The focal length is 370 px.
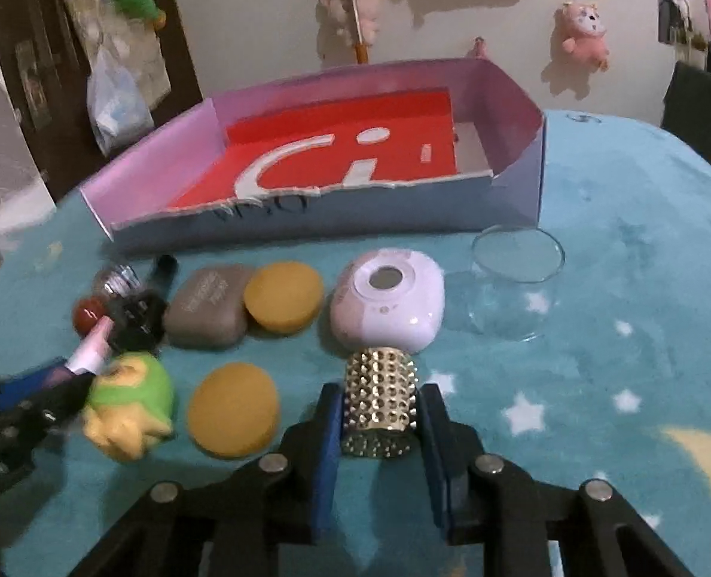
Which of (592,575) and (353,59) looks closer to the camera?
(592,575)

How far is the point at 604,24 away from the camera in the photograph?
0.73 meters

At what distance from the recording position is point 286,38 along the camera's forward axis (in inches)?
42.07

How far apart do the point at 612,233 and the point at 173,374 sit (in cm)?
25.3

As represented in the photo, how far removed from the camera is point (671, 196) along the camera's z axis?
19.6 centimetres

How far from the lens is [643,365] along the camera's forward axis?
0.11 m

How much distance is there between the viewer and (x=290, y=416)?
0.14m

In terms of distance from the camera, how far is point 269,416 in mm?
119

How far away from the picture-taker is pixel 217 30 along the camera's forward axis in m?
1.06

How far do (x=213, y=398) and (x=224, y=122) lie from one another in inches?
14.55

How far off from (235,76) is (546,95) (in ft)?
3.76

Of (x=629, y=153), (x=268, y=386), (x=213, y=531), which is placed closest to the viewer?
(x=213, y=531)

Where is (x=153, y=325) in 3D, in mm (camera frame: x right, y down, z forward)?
(-104, 18, 167)

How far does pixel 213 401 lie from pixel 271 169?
24.9 centimetres

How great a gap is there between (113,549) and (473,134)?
36.5cm

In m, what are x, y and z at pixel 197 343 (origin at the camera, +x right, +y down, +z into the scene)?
(-0.076, 0.026, 0.164)

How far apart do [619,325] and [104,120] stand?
1104 millimetres

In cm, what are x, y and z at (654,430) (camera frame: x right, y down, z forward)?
(10.9, 5.2, 9.3)

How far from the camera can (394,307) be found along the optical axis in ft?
0.45

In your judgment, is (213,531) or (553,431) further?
(553,431)

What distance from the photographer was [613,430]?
10.0 cm

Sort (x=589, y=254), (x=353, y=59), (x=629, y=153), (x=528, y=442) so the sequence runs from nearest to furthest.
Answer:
(x=528, y=442) < (x=589, y=254) < (x=629, y=153) < (x=353, y=59)

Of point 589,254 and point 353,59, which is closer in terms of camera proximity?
point 589,254
